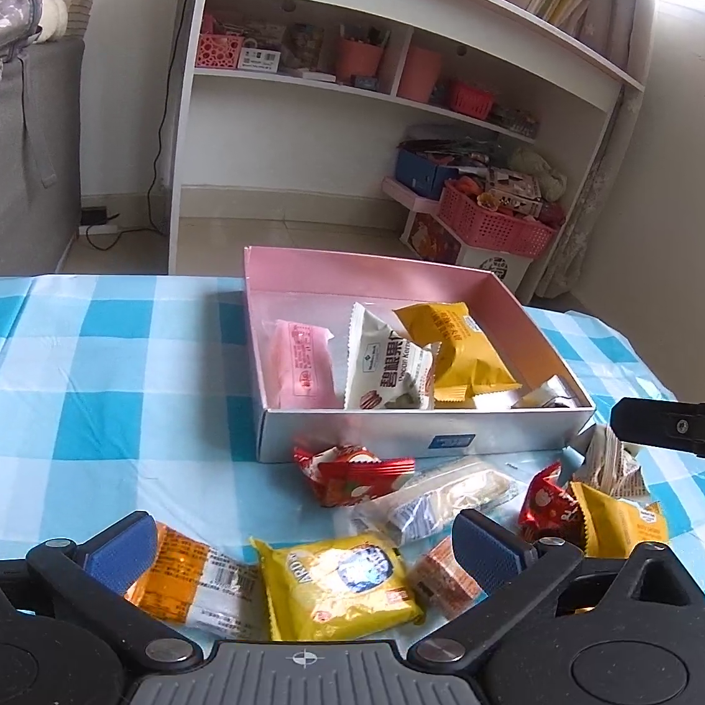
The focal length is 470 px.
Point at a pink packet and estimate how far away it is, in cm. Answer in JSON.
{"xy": [300, 353], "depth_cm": 31.5}
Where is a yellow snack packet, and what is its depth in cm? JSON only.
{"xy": [342, 589], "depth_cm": 20.8}
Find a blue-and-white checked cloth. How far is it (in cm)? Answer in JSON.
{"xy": [62, 403], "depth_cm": 27.5}
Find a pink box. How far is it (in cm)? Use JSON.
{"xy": [304, 286], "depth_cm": 41.5}
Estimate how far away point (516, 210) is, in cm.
97.6
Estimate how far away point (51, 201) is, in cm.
71.9
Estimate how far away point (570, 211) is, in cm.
99.6
